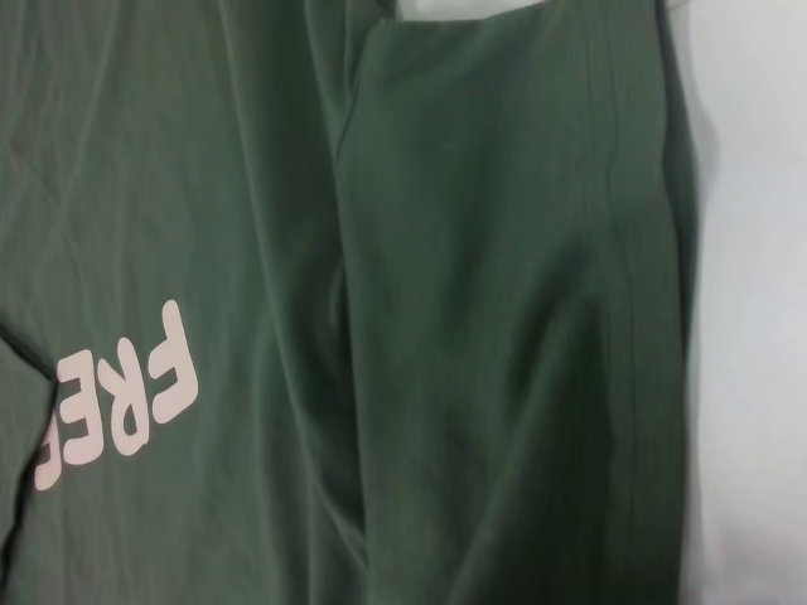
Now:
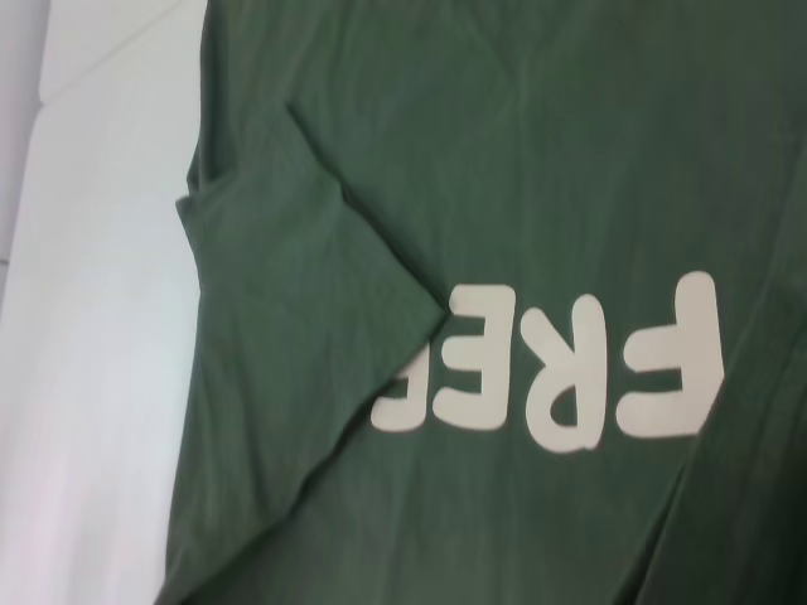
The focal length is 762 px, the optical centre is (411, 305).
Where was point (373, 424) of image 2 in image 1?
[37, 488]
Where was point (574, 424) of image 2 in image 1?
[135, 430]
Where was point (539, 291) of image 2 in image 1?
[101, 346]
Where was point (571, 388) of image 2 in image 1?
[129, 406]
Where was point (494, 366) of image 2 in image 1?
[91, 410]
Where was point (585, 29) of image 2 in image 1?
[85, 155]
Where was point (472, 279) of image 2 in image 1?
[66, 352]
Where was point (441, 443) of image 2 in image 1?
[74, 481]
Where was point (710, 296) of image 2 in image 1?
[177, 315]
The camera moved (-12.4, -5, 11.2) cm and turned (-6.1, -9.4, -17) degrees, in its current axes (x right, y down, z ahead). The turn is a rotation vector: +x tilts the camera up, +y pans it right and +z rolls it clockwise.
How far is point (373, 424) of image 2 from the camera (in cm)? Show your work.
Match in image 1: (37, 488)
Lens distortion: small
Without the rotation = (37, 488) rotated by (6.1, 9.4, 17) degrees = (162, 306)
Disparity in x = 162 - 373 = -211 px
Pixels from centre = 162 - 411 = -249 px
Depth = (focal length * move right - pixels from centre * move ahead) / disparity = (762 * (-12.4) - (-249) * 11.2) / (-211) = (-9448.8 - (-2788.8)) / (-211) = -6660 / (-211) = 31.6 cm
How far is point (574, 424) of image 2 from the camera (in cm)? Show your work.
Match in image 1: (135, 430)
Lens distortion: small
Without the rotation = (135, 430) rotated by (6.1, 9.4, 17) degrees = (258, 281)
Disparity in x = 258 - 574 = -316 px
Pixels from centre = 258 - 411 = -153 px
Depth = (focal length * move right - pixels from centre * move ahead) / disparity = (762 * (-12.4) - (-153) * 11.2) / (-316) = (-9448.8 - (-1713.6)) / (-316) = -7735.2 / (-316) = 24.5 cm
